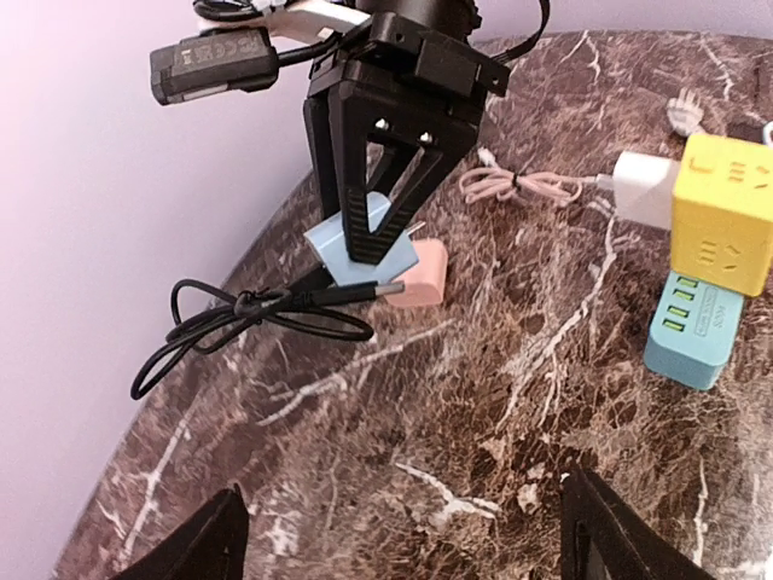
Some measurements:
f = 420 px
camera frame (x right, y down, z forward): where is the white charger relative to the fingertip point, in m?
[0.152, -0.114, 0.104]

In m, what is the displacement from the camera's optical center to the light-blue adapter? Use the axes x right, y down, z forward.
[-0.022, -0.024, 0.194]

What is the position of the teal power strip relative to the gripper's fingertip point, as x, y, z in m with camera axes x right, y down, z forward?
[0.164, -0.034, 0.083]

